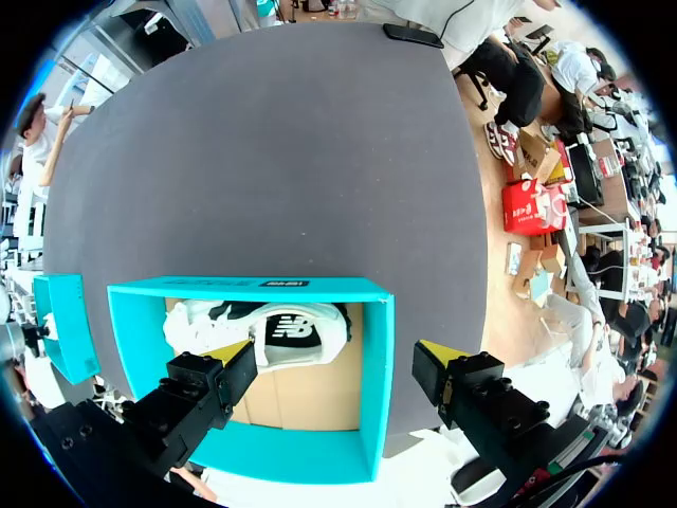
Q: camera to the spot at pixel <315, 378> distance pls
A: 33.1 cm
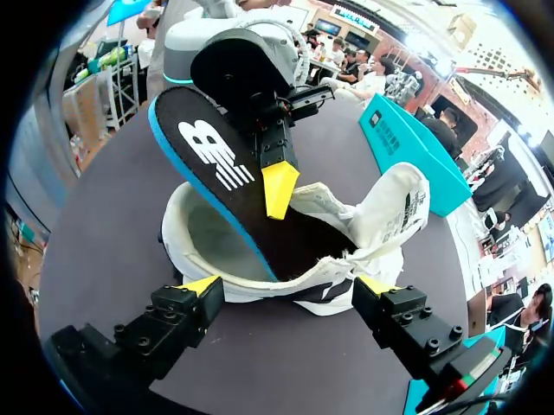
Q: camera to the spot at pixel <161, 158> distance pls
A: 24.0 cm
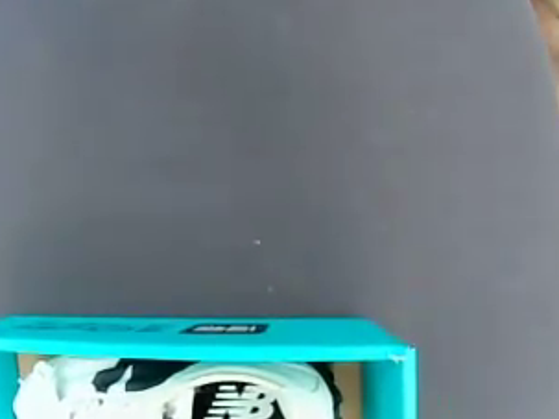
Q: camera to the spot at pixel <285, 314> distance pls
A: 32.4 cm
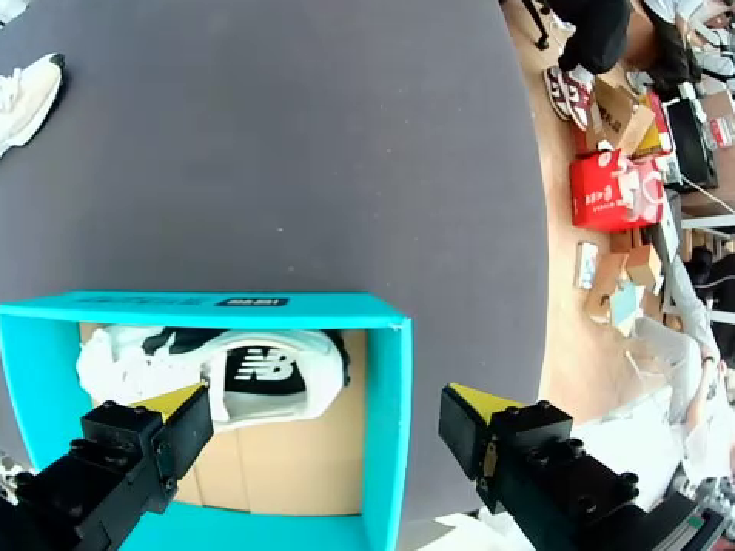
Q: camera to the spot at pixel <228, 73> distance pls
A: 30.4 cm
